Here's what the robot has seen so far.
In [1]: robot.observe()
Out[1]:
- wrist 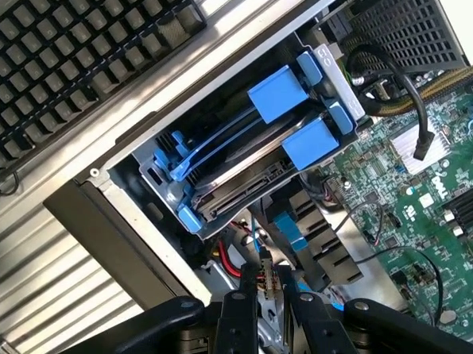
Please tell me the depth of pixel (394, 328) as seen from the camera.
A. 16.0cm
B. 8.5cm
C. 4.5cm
B.

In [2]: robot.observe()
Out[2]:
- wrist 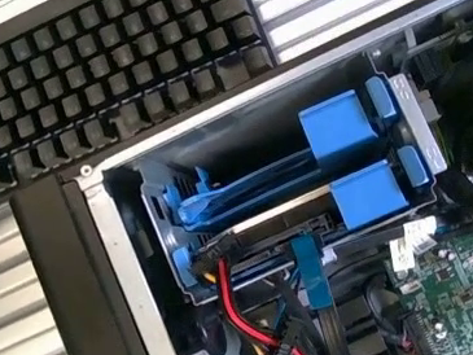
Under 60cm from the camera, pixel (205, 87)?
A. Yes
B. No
A.

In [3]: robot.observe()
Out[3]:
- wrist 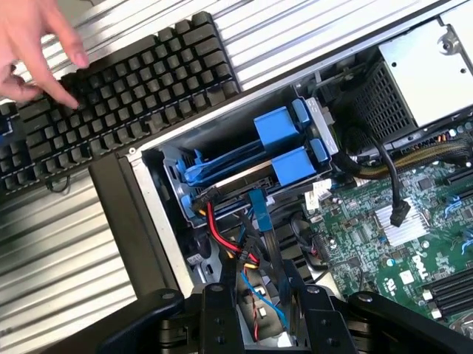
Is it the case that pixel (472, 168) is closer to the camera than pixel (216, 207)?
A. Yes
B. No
B.

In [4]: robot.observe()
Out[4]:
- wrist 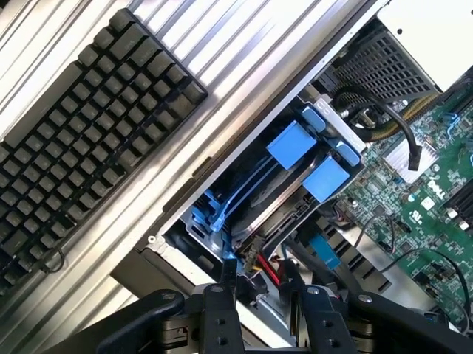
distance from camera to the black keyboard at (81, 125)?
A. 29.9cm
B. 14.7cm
A.

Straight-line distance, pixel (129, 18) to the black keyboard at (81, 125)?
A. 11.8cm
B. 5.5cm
A.

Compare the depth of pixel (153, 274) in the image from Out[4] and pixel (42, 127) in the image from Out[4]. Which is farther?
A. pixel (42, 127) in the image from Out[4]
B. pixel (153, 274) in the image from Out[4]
A.

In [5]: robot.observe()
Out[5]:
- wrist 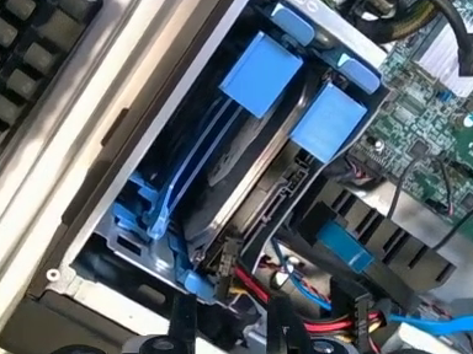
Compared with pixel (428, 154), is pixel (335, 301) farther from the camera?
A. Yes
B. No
B.

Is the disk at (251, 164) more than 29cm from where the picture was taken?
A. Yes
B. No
B.

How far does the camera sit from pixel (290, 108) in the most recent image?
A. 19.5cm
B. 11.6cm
A.

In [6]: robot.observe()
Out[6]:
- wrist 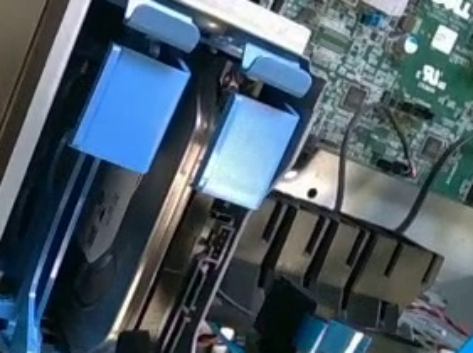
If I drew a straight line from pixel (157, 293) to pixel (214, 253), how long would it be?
1.8cm

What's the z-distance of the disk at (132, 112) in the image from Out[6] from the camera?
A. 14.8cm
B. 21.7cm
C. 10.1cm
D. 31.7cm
A.

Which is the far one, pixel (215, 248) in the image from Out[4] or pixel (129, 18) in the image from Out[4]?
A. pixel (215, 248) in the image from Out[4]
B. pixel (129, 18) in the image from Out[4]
B.

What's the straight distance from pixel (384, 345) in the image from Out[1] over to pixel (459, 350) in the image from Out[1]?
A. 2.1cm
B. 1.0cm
A.

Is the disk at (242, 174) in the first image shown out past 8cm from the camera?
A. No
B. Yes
B.

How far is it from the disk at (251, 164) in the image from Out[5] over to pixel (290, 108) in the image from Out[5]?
2.7cm

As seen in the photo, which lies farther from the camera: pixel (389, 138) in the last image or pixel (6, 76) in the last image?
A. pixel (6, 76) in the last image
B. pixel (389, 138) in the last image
B.

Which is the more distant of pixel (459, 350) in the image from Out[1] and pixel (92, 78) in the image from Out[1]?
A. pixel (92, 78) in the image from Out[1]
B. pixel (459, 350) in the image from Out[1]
A.

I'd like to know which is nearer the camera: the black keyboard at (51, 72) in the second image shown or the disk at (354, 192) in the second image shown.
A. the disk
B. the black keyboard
A.

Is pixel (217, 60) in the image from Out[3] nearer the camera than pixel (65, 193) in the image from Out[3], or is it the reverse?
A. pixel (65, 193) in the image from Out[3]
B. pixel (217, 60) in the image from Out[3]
B.

